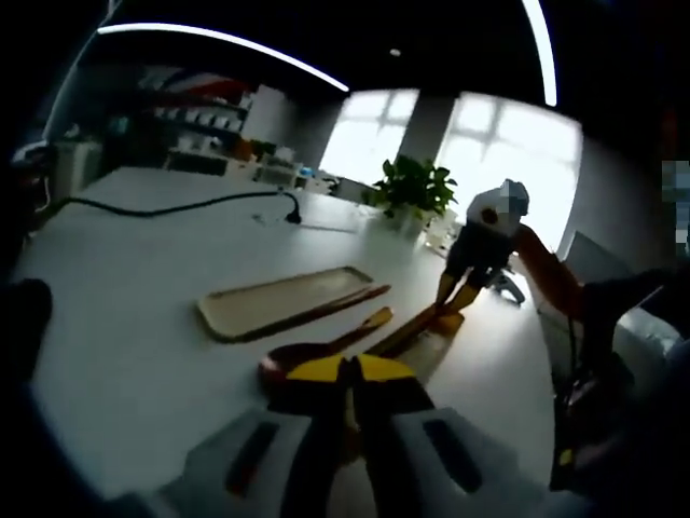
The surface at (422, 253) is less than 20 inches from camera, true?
no
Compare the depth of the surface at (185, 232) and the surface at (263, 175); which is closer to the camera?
the surface at (185, 232)
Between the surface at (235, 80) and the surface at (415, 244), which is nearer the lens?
the surface at (415, 244)
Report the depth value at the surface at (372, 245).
roughly 21.9 inches
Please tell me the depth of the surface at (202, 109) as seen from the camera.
roughly 117.5 inches
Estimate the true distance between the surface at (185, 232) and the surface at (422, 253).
roughly 25.6 inches
